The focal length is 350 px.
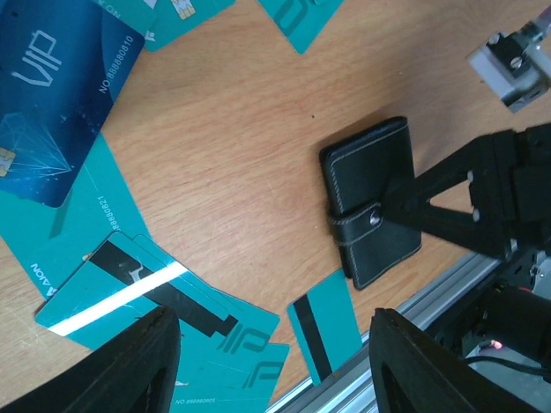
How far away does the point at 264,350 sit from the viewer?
9.21 inches

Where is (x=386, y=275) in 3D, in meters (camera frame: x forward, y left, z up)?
(0.289, -0.093, -0.057)

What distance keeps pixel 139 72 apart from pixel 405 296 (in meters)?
0.277

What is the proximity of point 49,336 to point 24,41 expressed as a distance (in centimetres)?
12.9

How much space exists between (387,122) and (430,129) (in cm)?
6.4

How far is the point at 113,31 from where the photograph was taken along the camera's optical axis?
144mm

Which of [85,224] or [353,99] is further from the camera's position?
[353,99]

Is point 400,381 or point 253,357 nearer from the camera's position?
point 400,381

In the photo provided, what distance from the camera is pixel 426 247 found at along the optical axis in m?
0.310

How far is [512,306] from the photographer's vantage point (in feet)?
1.142

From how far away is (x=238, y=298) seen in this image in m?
0.214

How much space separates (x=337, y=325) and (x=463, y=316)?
168 millimetres

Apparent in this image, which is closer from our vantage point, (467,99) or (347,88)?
(347,88)

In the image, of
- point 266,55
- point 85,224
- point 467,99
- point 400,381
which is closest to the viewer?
point 400,381

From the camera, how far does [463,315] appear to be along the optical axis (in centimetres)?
35.3

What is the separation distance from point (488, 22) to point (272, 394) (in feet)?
1.118

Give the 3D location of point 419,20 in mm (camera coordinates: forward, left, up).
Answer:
(241, -101, 131)

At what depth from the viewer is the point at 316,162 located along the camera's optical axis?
0.726 feet

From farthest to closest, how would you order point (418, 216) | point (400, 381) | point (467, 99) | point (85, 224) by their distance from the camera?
point (467, 99) → point (418, 216) → point (85, 224) → point (400, 381)

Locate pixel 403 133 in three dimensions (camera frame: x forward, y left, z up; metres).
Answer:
(0.239, -0.089, 0.051)

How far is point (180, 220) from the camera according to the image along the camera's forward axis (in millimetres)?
182

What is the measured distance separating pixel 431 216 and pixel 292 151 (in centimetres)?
9.4

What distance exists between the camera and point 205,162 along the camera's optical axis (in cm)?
18.2
